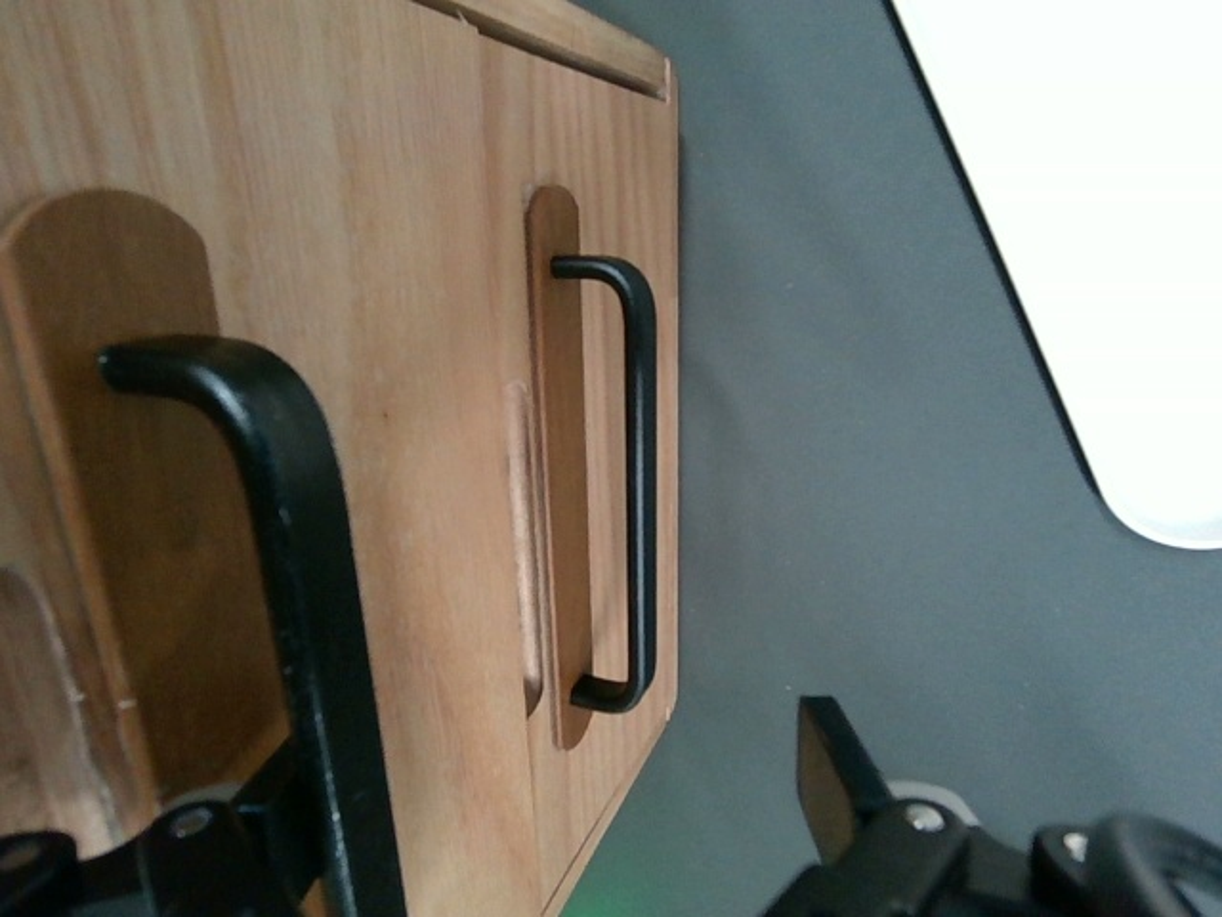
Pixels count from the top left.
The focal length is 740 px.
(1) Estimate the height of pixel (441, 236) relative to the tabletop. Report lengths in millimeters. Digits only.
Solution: 189
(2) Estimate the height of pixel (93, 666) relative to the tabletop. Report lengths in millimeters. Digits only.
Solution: 292
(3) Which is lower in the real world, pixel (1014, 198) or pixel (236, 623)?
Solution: pixel (1014, 198)
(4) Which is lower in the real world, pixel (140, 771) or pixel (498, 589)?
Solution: pixel (498, 589)
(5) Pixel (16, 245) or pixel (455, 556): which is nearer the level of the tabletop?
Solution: pixel (455, 556)
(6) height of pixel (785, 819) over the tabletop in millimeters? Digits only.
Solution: 0
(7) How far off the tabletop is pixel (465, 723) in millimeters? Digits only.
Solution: 203
